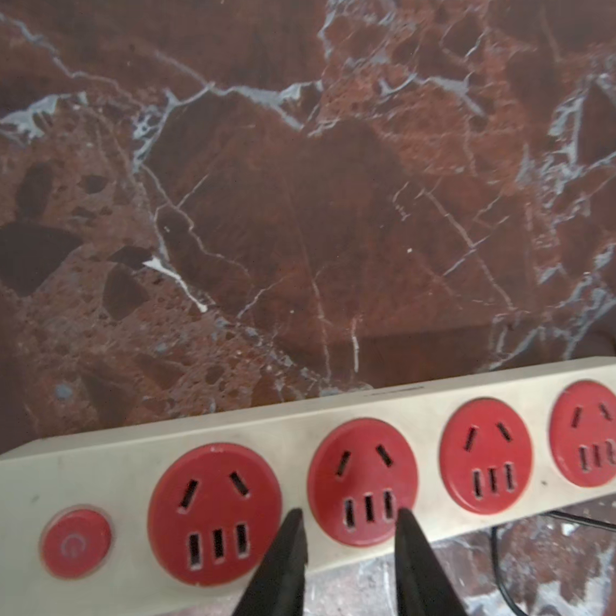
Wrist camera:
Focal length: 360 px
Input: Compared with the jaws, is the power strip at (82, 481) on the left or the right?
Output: Left
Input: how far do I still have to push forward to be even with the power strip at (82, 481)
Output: 7 mm
